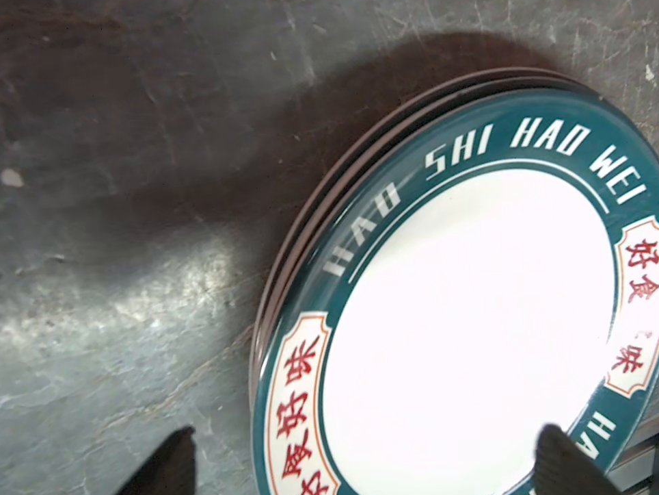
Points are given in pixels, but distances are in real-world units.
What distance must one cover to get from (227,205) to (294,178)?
0.072 feet

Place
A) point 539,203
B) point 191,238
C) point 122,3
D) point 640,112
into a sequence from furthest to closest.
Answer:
point 640,112 → point 539,203 → point 191,238 → point 122,3

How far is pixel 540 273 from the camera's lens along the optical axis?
0.183 meters

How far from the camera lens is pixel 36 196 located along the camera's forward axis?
12.7 cm

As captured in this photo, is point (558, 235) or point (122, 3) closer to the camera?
point (122, 3)

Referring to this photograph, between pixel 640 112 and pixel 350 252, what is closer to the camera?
pixel 350 252

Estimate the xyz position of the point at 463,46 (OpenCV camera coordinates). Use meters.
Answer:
(0.047, -0.066, 0.151)

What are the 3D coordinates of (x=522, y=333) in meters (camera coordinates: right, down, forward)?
(0.081, 0.033, 0.192)

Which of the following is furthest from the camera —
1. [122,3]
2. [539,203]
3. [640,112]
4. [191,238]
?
[640,112]

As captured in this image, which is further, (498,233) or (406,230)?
(498,233)

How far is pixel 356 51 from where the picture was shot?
0.459 feet

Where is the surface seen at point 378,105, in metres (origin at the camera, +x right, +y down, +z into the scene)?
(0.017, -0.045, 0.149)

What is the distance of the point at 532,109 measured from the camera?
0.135 meters

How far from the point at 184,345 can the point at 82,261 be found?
3.9cm

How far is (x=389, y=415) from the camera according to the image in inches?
7.06

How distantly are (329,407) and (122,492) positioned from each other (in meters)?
0.081

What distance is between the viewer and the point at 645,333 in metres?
0.196

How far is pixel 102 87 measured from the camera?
122 millimetres

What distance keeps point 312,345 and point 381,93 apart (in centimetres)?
7.8

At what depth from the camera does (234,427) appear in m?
0.172

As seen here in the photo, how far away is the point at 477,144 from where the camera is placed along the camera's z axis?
137mm

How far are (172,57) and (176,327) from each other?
7.6 centimetres

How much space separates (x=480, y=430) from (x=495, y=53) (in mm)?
144
